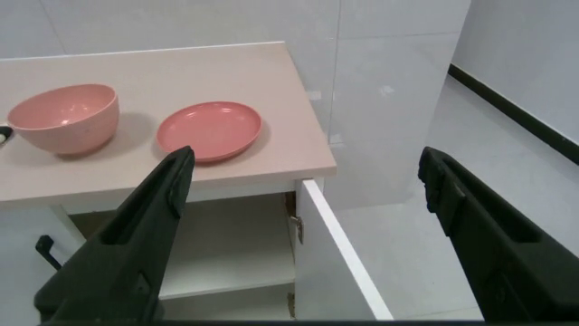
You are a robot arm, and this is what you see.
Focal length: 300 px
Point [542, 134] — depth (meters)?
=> Roughly 1.547 meters
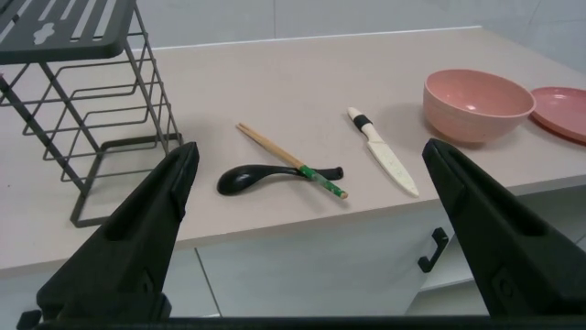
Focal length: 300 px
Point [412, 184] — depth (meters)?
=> Roughly 0.380 meters
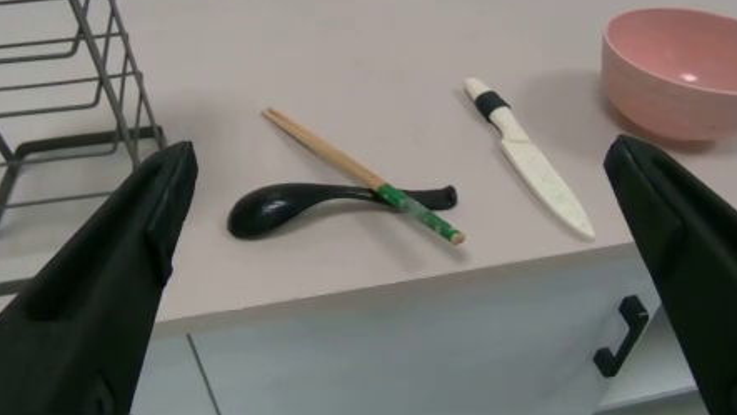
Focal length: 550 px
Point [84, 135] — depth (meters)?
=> Roughly 0.453 meters
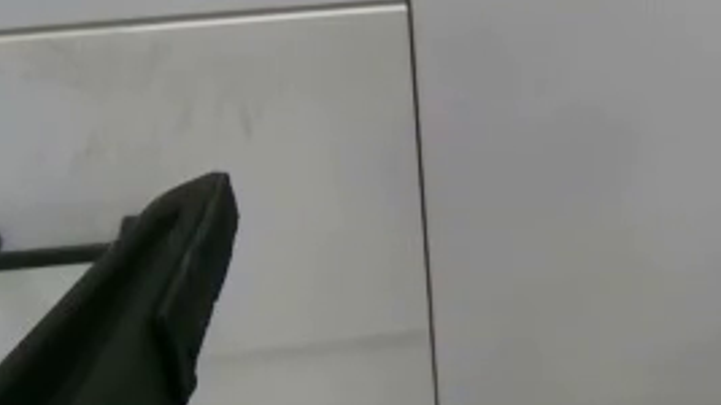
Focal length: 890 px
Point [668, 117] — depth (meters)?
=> Roughly 0.453 meters
